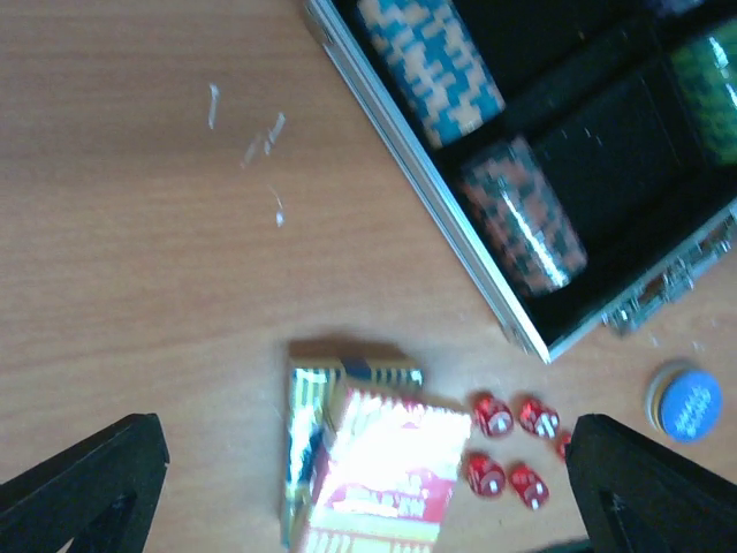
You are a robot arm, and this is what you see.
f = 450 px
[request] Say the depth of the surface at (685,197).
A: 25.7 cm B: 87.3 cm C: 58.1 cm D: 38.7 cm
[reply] A
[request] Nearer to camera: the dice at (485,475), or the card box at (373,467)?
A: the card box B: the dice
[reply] A
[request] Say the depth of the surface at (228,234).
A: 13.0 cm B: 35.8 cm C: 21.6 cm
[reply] C
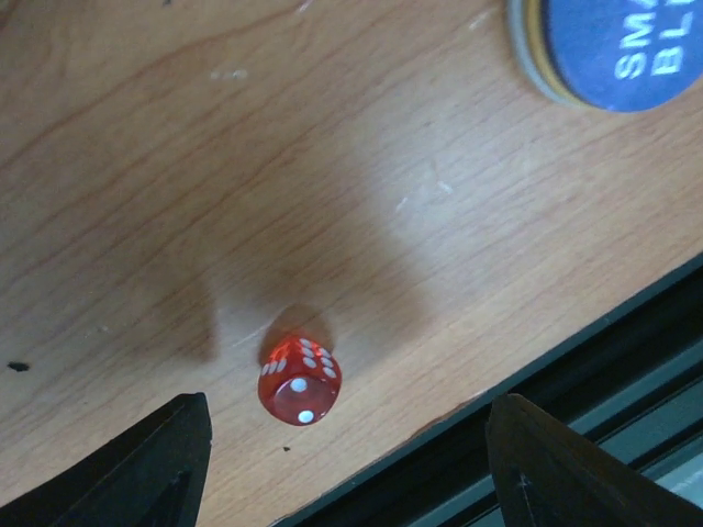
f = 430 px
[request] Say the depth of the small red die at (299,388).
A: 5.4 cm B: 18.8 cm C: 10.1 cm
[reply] C
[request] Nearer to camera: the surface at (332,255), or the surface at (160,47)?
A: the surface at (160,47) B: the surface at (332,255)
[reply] A
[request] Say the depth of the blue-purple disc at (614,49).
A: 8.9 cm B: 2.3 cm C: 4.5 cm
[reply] A
